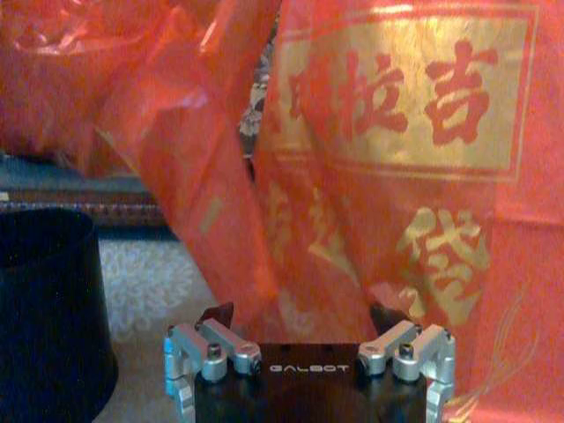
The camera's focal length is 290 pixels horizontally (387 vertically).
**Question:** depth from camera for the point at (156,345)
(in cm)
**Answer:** 61.9cm

